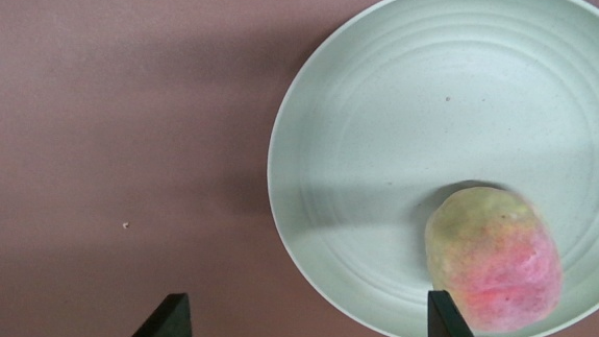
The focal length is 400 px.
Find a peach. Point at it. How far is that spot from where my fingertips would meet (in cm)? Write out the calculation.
Where the fingertips would meet: at (309, 299), depth ≈ 16.4 cm
Peach: at (492, 253), depth ≈ 20.1 cm
Ahead = object depth - fingertip depth = 20.1 - 16.4 = 3.7 cm
Right of the fingertips ≈ 8.9 cm
Down from the fingertips ≈ -1.0 cm
Total distance = √(ahead² + right² + down²) = √(3.7² + 8.9² + (-1.0)²) = 9.7 cm
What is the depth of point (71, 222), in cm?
30.6
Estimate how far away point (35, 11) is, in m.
0.255
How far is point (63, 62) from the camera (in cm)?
26.4
